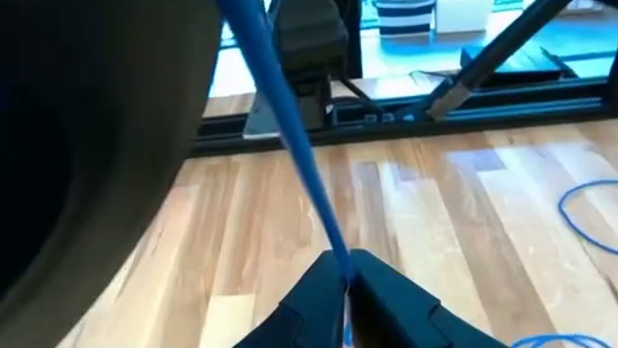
The camera is separated from point (541,113) by 50.6 cm.
Of point (549,83) and point (390,201), the more remote from the camera is point (549,83).
Point (595,254) is at a depth of 34.9 cm.
